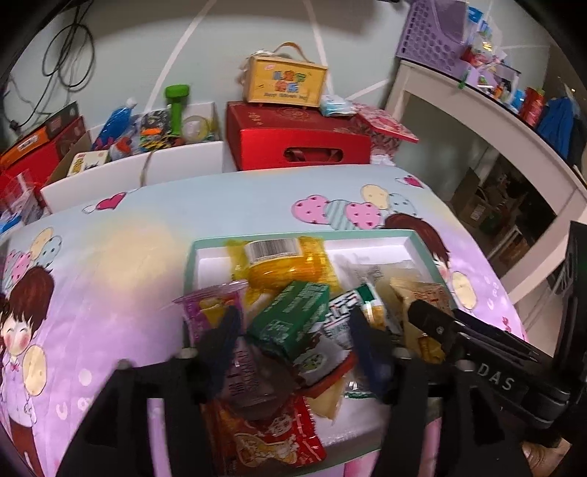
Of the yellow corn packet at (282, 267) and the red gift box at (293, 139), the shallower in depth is the yellow corn packet.
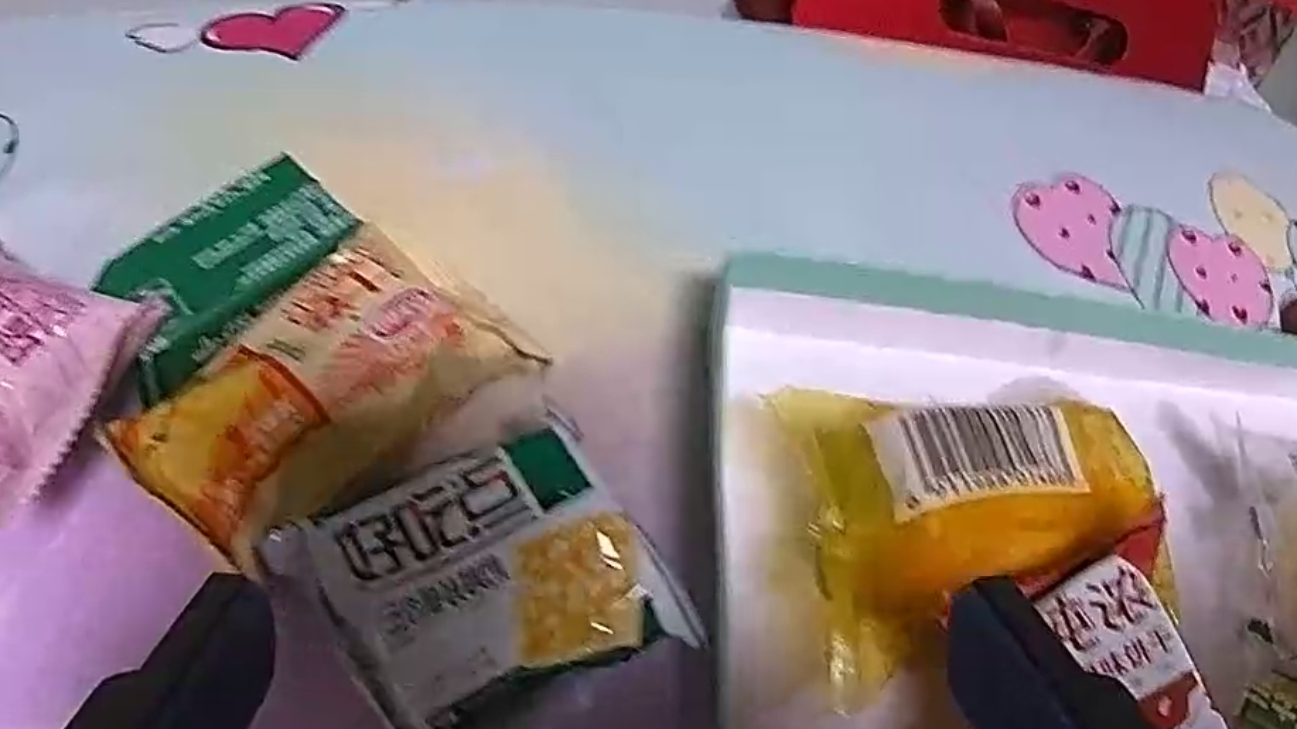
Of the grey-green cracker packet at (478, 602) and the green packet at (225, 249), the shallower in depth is the grey-green cracker packet.
